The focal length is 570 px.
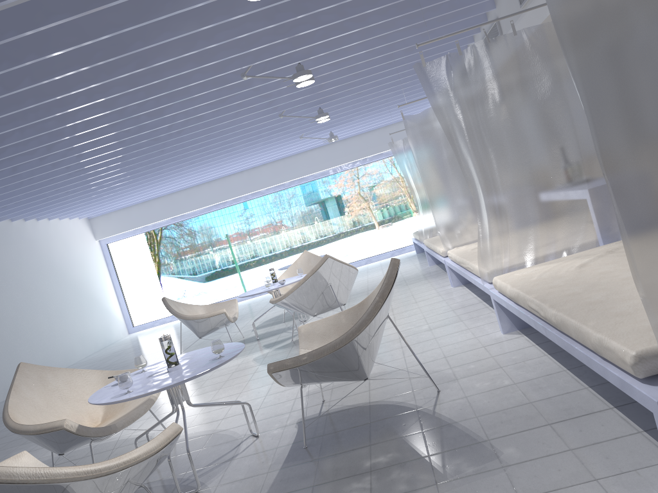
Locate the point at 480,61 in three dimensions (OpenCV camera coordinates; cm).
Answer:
(98, -119, 368)

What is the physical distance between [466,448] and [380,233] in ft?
34.6

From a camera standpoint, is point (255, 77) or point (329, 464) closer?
point (329, 464)

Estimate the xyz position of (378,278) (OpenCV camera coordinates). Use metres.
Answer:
(0.73, 0.48, 8.49)

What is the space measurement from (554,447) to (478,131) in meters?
2.22

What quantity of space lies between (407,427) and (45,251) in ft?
28.2

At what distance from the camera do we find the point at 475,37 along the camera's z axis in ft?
20.2

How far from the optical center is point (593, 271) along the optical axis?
293 centimetres

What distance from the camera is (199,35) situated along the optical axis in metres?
3.99

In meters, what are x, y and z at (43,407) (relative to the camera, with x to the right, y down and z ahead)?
(-1.69, 0.95, 3.37)

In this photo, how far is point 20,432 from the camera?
295cm

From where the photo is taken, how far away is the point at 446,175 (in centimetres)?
593

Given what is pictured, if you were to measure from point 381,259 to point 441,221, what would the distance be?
17.2 feet

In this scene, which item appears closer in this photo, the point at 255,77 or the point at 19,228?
the point at 255,77

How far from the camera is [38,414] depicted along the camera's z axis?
330 cm

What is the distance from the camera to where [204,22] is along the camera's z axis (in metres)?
3.63

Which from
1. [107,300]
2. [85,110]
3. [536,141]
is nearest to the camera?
[536,141]

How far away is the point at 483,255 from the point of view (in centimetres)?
381

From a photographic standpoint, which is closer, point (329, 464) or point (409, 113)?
point (329, 464)

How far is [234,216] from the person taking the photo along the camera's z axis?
1297 cm

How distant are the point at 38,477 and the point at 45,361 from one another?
25.8 feet

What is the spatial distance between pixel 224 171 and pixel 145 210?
6.18ft

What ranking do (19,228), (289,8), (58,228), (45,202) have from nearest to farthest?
(289,8), (45,202), (19,228), (58,228)
